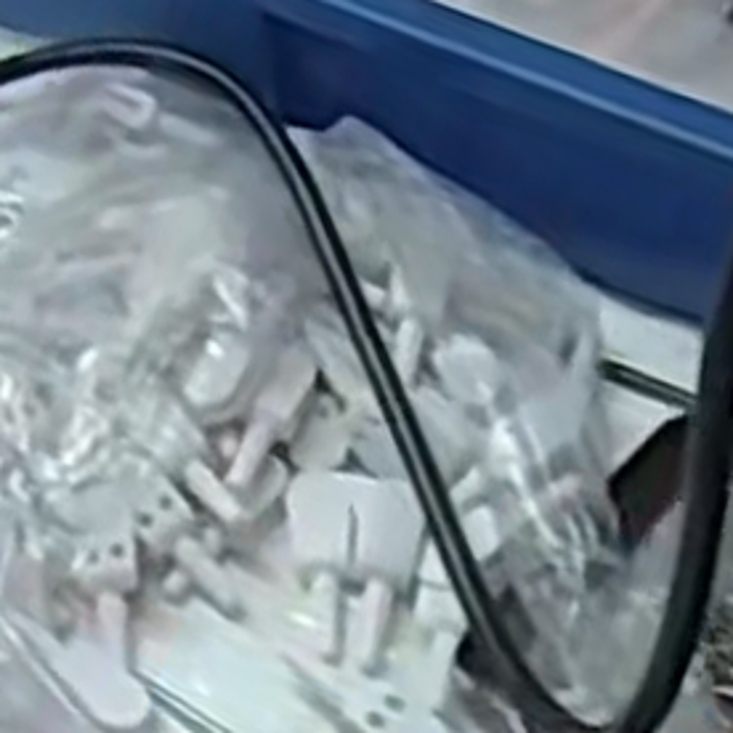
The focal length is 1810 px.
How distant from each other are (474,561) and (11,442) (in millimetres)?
104

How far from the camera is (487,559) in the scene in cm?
40.2

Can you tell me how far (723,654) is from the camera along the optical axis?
0.402 meters

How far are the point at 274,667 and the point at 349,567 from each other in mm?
28

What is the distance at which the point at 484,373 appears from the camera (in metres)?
0.423

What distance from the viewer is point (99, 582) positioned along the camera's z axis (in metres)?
0.399

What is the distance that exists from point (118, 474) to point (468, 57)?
0.440 ft

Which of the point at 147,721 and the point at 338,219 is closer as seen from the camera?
the point at 147,721

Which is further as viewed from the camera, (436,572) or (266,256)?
(266,256)

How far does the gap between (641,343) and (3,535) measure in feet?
0.558

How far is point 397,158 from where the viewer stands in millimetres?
448

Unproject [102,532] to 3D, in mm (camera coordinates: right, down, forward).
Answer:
(-58, 37, 399)

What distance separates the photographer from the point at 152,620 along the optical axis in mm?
409

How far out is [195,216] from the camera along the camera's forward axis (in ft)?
1.406

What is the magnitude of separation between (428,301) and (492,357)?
0.025 metres

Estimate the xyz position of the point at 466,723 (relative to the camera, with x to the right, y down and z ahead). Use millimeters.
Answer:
(20, 73, 381)

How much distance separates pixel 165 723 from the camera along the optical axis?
1.266 feet

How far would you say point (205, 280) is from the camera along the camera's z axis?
42.2 centimetres

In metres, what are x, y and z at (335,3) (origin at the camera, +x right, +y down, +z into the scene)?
(-0.007, -0.091, 0.453)

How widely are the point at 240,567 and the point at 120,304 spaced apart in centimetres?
6.7

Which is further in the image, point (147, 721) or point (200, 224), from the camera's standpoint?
point (200, 224)
